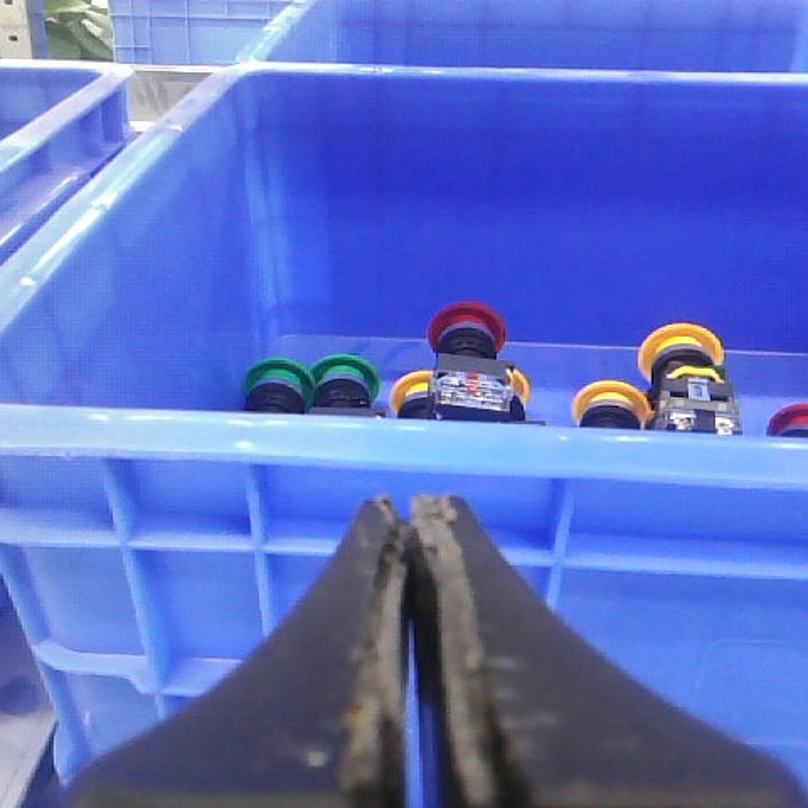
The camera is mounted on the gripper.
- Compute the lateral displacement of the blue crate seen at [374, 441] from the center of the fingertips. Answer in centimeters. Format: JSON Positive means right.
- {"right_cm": -0.5}
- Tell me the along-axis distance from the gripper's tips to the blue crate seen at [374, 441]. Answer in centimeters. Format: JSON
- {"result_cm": 5.3}
